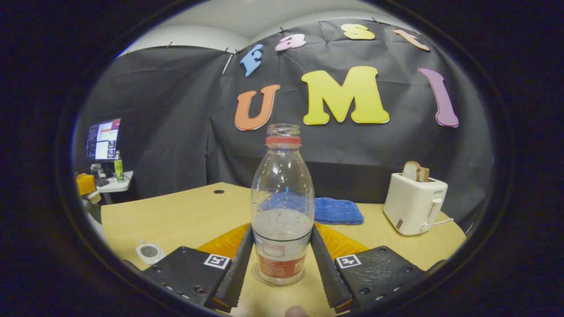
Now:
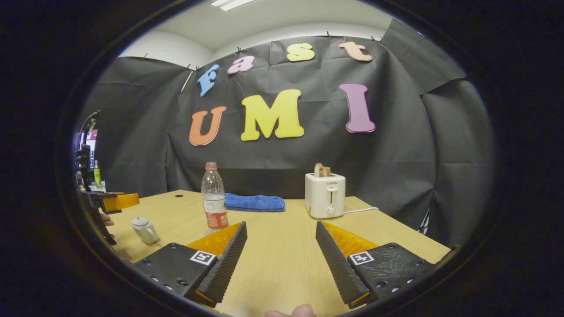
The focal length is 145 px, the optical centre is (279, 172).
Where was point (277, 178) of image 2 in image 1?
[352, 177]
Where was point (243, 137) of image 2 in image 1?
[306, 120]
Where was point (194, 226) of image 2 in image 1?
hidden
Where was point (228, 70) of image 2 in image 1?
[276, 48]
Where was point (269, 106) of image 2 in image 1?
[340, 84]
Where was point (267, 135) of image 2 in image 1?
[340, 119]
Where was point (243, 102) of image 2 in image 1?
[303, 78]
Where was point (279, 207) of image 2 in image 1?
[358, 219]
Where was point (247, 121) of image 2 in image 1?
[312, 100]
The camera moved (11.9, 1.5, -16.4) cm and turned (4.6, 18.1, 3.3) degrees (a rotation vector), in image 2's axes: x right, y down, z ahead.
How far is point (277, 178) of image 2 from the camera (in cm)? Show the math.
In image 1: (352, 177)
Lens distortion: too large to triangulate
Estimated depth ~ 72.2 cm
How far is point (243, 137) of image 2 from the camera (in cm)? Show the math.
In image 1: (306, 120)
Lens distortion: too large to triangulate
Estimated depth ~ 76.2 cm
